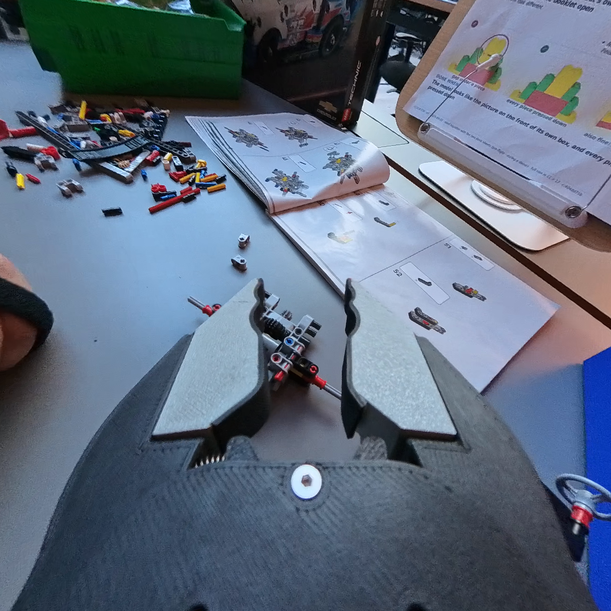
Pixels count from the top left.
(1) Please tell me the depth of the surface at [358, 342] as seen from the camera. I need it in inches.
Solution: 3.6 in
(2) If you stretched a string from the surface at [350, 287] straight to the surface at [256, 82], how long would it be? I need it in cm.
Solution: 64.7 cm
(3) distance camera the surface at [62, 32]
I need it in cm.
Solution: 34.1 cm
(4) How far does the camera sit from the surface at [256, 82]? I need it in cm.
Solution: 55.1 cm
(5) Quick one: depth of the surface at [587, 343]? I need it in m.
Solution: 0.256 m
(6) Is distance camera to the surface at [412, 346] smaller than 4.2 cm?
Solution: No
